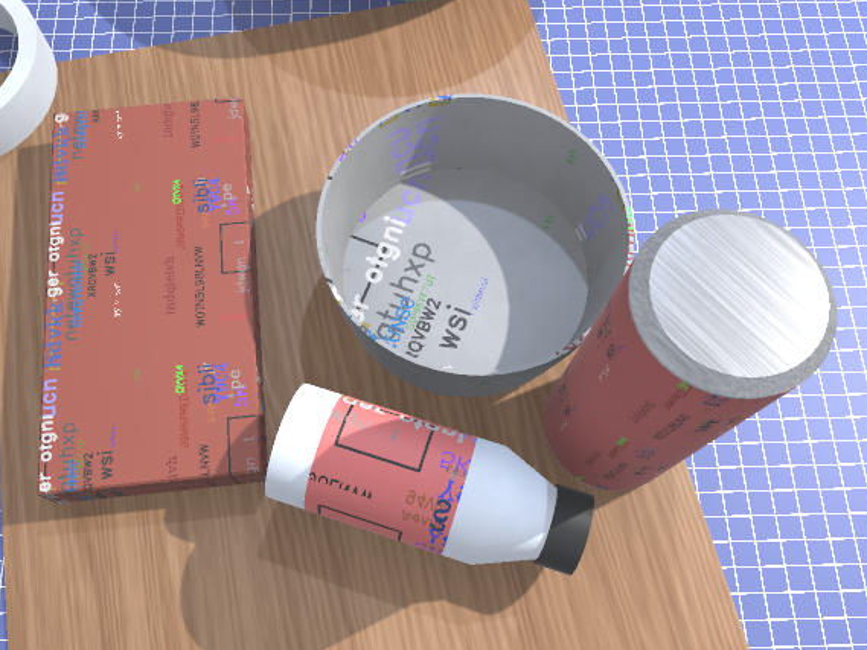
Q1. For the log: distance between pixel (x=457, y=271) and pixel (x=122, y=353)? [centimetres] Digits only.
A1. 14

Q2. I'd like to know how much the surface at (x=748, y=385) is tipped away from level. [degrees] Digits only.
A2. 45

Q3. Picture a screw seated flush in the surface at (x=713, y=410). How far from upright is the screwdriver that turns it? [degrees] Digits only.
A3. 90

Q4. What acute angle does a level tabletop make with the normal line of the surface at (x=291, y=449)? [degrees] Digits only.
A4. 72

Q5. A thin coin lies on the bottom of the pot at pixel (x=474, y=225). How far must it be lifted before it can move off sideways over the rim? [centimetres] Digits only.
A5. 4

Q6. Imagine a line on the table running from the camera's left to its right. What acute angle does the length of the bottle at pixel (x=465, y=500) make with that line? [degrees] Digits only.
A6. 17

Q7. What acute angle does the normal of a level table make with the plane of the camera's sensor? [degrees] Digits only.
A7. 68

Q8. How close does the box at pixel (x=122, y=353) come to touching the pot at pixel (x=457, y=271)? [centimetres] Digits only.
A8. 3

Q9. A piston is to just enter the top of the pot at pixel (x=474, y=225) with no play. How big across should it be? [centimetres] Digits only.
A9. 12

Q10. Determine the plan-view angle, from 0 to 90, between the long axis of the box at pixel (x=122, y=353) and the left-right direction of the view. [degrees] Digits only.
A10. 83

